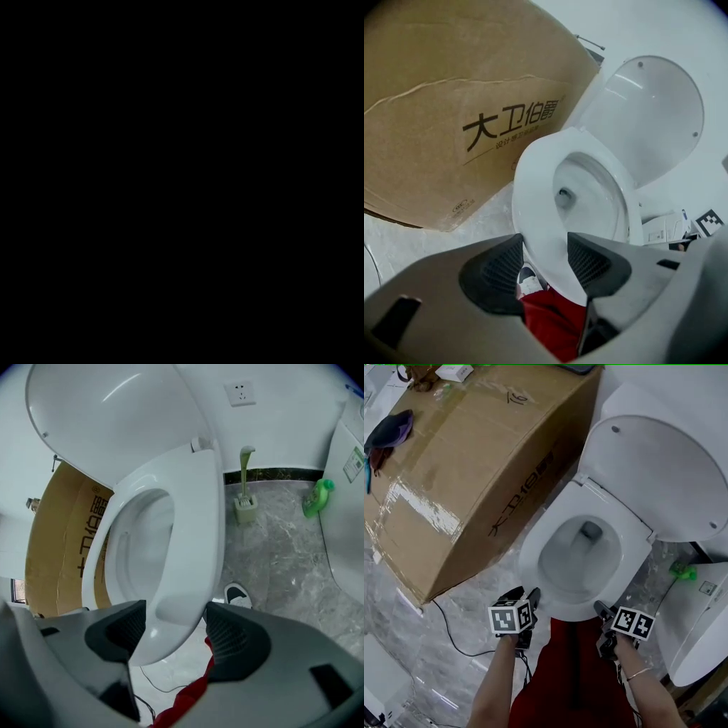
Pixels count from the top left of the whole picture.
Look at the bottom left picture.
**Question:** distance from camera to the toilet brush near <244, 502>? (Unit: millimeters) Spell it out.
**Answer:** Four hundred twelve millimetres.

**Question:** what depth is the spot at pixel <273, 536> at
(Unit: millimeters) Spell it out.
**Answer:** Four hundred seventeen millimetres.

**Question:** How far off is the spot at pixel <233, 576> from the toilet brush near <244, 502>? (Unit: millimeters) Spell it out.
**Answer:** Three hundred twenty-nine millimetres.

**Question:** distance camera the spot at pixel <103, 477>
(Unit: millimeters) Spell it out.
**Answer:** Two hundred sixty-three millimetres.

